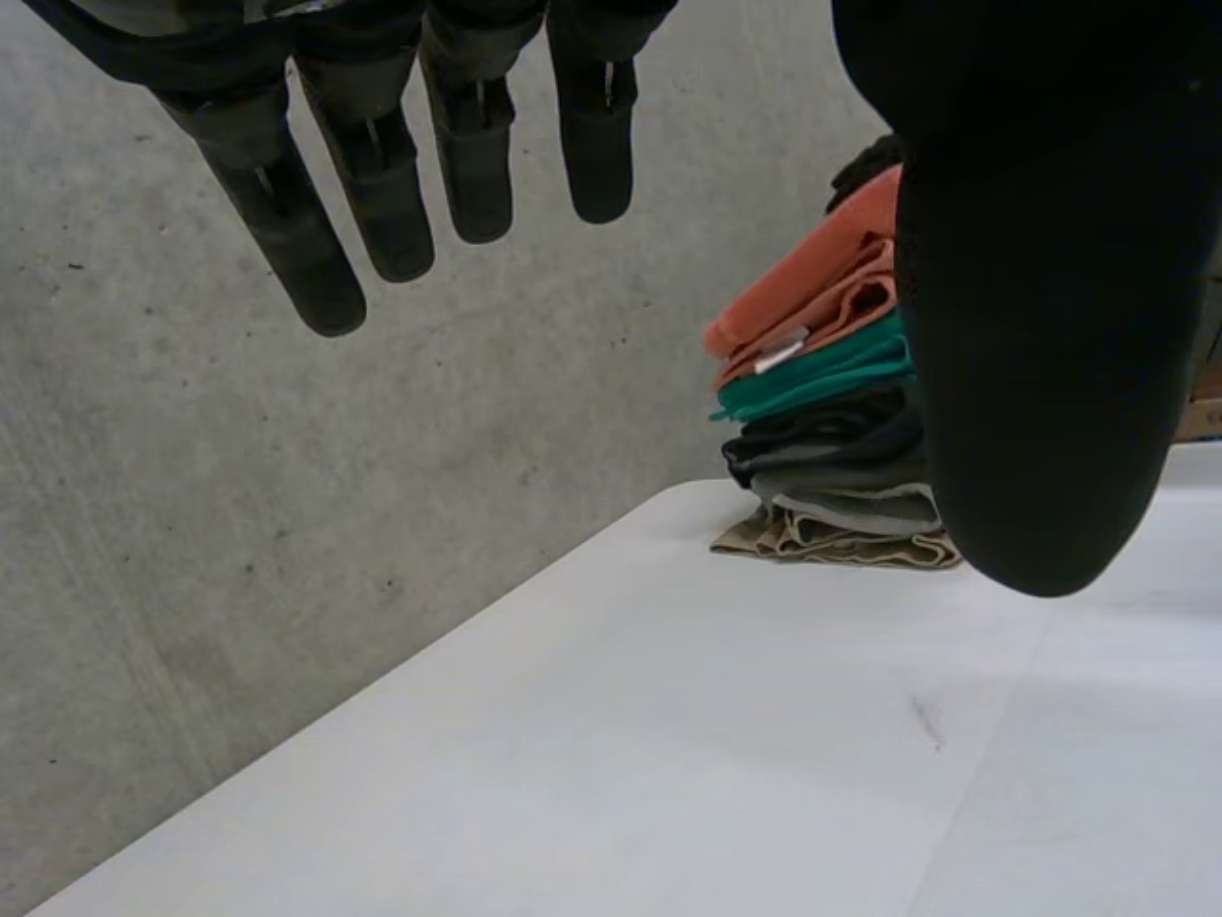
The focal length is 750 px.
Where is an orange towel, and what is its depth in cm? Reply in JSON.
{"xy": [829, 253], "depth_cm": 58.5}
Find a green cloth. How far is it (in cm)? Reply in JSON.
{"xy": [871, 354], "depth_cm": 56.7}
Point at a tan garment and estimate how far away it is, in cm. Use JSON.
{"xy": [778, 533], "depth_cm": 67.8}
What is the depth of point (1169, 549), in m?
0.495
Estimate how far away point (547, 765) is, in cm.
48.9
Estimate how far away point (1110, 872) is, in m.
0.296
